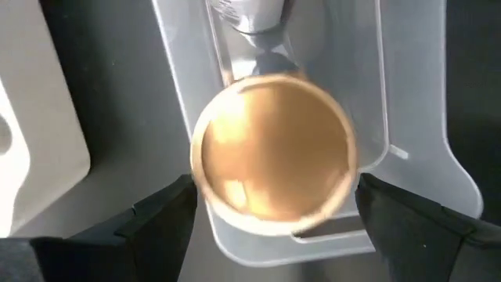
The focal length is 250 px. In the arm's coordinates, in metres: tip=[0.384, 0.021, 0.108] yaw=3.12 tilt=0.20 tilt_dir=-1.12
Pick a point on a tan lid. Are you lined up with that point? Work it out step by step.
Tan lid: pixel (273, 153)
Spot straight below the gripper: (276, 187)
Gap right in the image ≈ 0.000 m
Gap up in the image ≈ 0.018 m
Image right, in the arm's axes = (cos(yaw), sin(yaw)) = (cos(3.12), sin(3.12)) = (-1.000, 0.022)
Image up, in the arm's axes = (-sin(yaw), cos(yaw)) = (-0.022, -1.000)
Move = gap right × image right + gap up × image up = 0.000 × (-1.000, 0.022) + 0.018 × (-0.022, -1.000) = (0.000, -0.018) m
Goal = tip + move = (0.384, 0.021) + (0.000, -0.018) = (0.384, 0.003) m
Length of the move = √(0.000² + (-0.018)²) = 0.018 m
Lined up (within 0.02 m)? 0.018 < 0.02, so yes
